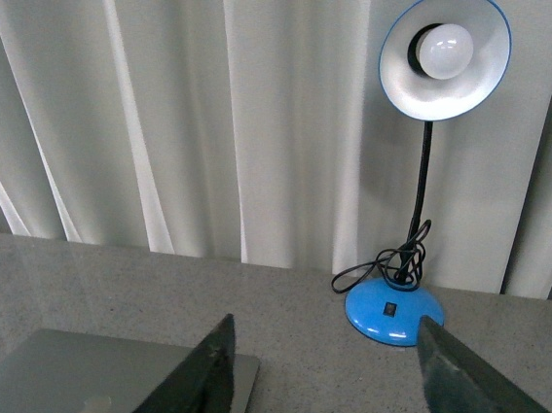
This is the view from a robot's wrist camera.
The left/right gap between the gripper fingers and the white bulb measures 13.8 cm right.
For the fingers to point right at the white bulb, the wrist-cam view says move up.
Measured against the claw, the laptop lies left.
The vertical component of the laptop's offset from the gripper axis, in the wrist image, is 29.6 cm down.
